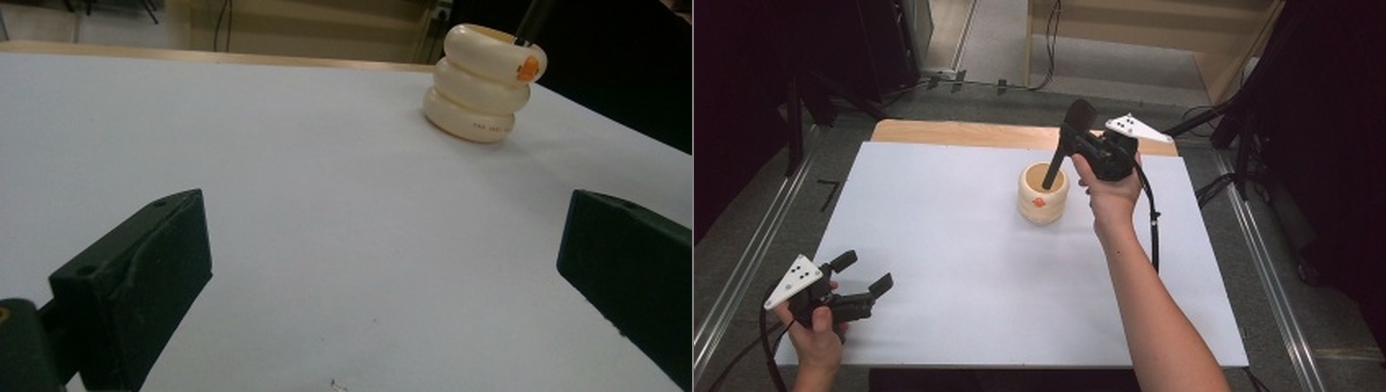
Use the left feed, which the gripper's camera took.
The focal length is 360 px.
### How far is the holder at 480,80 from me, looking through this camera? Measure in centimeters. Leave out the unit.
34

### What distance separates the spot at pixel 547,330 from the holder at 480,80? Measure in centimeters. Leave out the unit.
24

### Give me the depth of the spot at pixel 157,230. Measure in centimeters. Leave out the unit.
7

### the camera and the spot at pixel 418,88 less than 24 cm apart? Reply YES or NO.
NO.

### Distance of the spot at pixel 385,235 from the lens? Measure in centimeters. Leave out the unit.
22

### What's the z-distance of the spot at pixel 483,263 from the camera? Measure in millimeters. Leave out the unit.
223

